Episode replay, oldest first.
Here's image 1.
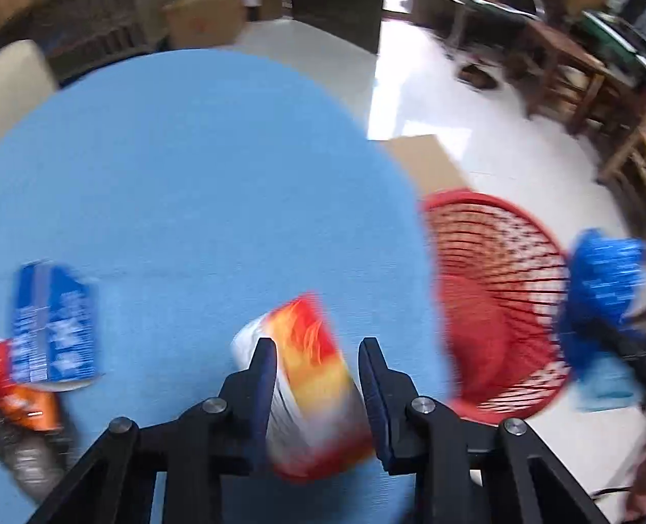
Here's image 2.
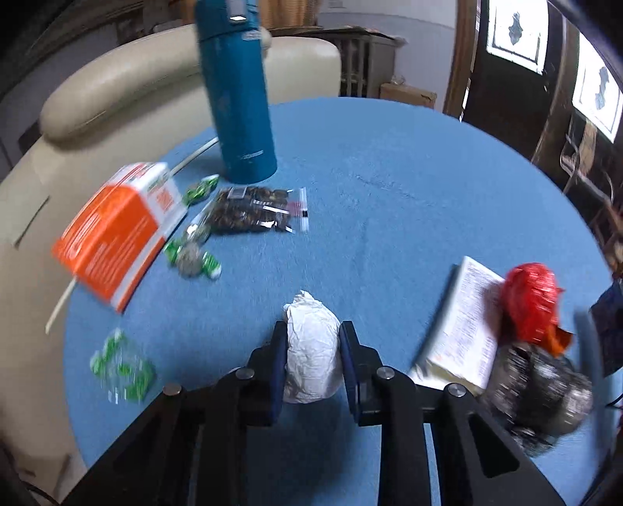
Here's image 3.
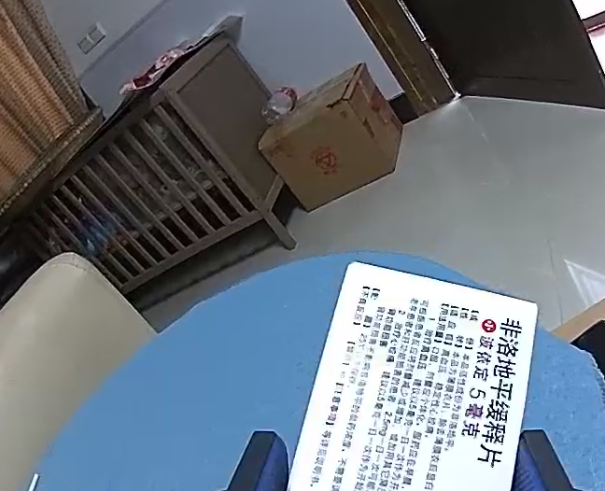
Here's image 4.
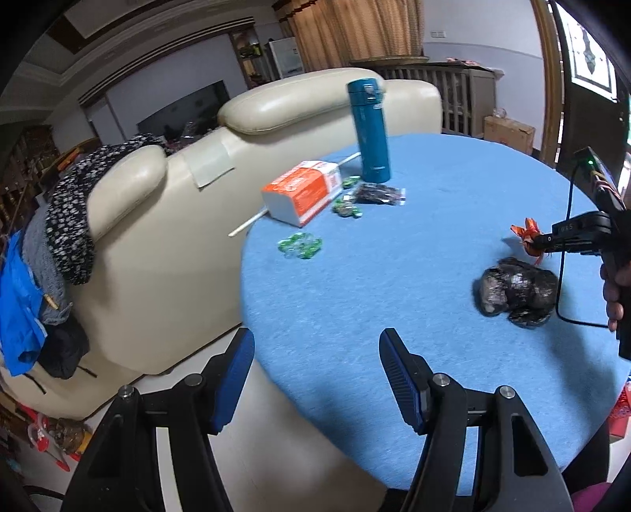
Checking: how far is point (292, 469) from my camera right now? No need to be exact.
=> 60 cm
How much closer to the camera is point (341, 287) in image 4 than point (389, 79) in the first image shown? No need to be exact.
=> 102 cm
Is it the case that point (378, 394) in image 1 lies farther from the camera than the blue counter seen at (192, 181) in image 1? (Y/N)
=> N
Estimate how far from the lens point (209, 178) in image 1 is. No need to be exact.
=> 25 cm
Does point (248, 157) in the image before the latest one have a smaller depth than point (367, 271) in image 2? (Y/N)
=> N
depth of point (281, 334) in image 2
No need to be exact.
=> 10 cm
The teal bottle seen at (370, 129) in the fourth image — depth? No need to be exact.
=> 39 cm
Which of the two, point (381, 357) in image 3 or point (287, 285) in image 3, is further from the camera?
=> point (287, 285) in image 3
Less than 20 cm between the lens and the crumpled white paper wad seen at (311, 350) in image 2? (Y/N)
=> Y
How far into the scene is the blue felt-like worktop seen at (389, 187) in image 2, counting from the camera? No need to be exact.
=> 24 cm
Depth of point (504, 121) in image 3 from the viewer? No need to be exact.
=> 203 cm
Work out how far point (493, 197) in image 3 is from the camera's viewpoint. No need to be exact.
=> 170 cm
